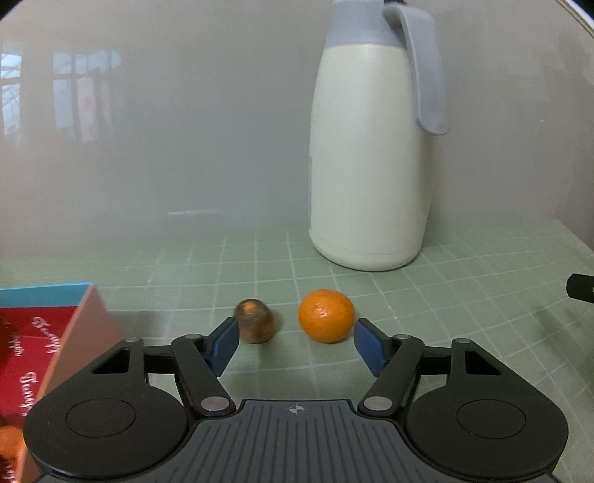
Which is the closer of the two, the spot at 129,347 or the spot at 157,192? The spot at 129,347.
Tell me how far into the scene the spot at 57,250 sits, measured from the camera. 36.0 centimetres.
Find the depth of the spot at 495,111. 30.9 centimetres.
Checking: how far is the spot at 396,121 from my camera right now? 19.4 centimetres.
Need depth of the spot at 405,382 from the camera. 7.0 centimetres.
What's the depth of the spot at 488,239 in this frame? 32.9 centimetres.
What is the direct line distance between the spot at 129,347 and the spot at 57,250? 46.4 centimetres.
